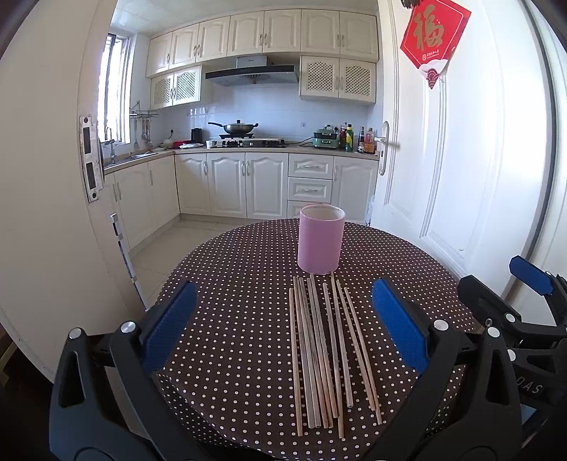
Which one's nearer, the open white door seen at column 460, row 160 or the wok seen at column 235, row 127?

The open white door.

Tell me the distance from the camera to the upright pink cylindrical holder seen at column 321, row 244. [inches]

13.9 inches, roughly.

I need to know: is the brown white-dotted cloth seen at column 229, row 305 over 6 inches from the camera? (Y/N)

Y

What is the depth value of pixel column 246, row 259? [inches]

Close to 16.3 inches.

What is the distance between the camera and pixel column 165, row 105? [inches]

That's 78.0 inches.

